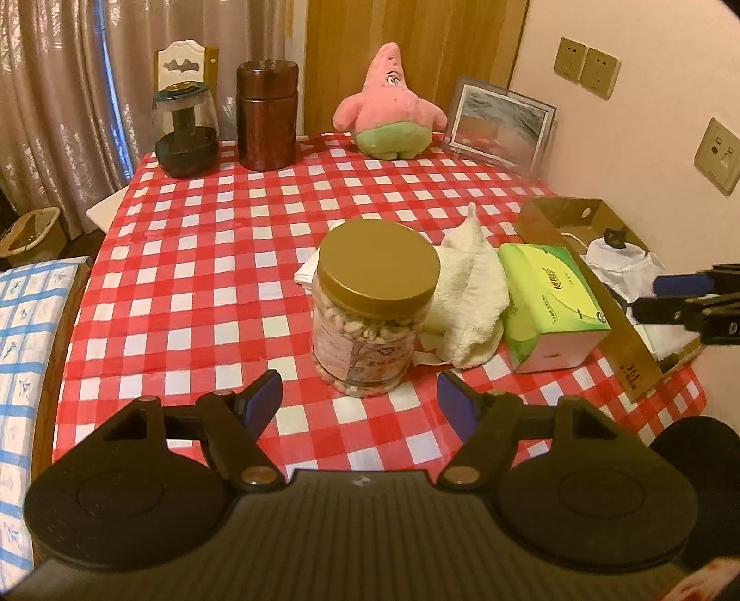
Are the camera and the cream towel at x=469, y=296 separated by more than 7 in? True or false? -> True
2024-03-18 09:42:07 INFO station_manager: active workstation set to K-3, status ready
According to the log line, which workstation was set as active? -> The active workstation was set to K-3.
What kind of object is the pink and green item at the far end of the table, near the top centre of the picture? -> Plush
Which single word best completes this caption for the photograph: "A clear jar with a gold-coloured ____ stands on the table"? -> Lid
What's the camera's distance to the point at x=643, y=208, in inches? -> 17.4
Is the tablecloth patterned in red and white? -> Yes, it is.
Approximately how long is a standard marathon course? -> About 42.2 kilometres
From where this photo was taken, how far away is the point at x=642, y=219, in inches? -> 17.7
